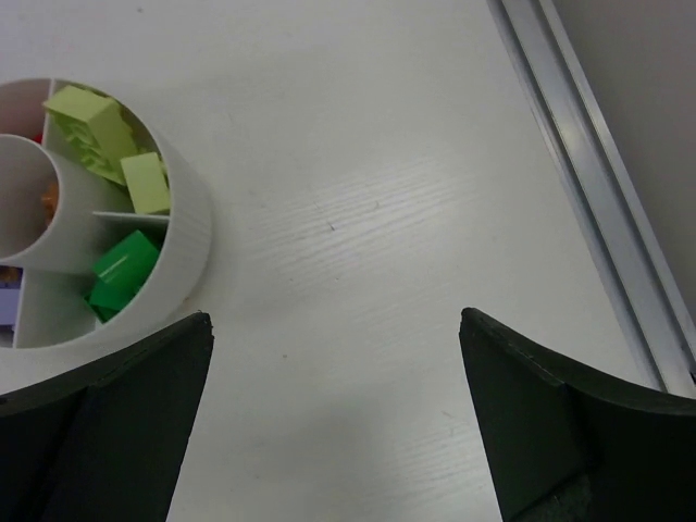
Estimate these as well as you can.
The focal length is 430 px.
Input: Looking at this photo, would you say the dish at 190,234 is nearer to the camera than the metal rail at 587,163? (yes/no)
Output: yes
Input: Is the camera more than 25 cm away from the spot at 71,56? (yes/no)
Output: yes
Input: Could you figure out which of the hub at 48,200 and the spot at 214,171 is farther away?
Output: The spot at 214,171 is farther.
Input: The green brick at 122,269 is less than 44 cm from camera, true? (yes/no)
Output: yes
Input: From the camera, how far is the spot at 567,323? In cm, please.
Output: It's roughly 31.6 cm from the lens.
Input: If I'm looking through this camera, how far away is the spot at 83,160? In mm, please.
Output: Looks like 231 mm.
